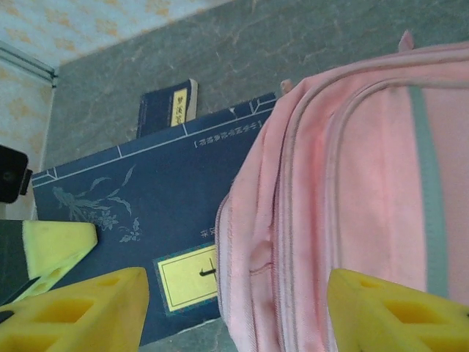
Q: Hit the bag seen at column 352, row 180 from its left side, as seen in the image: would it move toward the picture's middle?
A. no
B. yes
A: A. no
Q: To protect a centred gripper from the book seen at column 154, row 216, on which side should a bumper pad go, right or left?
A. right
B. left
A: B. left
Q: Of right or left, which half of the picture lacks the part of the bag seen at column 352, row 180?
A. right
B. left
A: B. left
